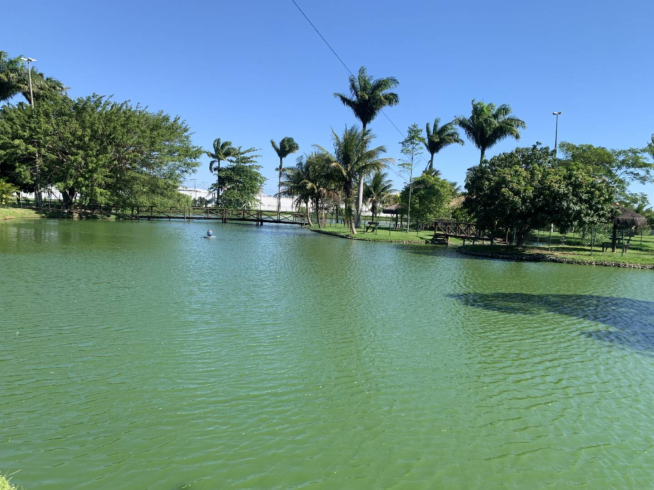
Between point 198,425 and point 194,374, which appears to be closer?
point 198,425

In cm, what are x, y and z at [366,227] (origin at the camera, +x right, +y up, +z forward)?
(376, 170, 3972)

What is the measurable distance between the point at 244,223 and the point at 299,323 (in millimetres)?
43792

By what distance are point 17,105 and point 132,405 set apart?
46.8 m

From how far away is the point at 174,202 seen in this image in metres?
48.8

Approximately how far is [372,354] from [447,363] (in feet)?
4.16

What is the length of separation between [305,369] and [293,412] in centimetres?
131

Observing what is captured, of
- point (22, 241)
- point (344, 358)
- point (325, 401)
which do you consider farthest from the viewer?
point (22, 241)

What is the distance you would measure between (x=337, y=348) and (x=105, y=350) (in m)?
3.84

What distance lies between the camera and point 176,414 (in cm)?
498

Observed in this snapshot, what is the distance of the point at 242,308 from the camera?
9750 millimetres

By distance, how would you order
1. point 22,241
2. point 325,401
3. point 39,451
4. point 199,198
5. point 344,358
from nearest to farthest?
point 39,451 < point 325,401 < point 344,358 < point 22,241 < point 199,198

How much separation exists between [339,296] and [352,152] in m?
27.8

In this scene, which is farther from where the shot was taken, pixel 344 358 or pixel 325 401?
pixel 344 358

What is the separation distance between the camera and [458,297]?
12516 mm

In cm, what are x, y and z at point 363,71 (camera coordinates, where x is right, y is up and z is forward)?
(356, 1719, 4147)

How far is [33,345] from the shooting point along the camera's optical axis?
6.80 metres

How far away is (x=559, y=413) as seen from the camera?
18.2ft

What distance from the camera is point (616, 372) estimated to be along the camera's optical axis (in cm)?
705

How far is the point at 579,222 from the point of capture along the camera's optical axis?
74.0 feet

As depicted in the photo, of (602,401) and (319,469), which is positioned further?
(602,401)

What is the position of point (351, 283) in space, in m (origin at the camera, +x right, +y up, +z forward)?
(0.82, -1.28, 13.98)

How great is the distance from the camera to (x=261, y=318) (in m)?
9.04
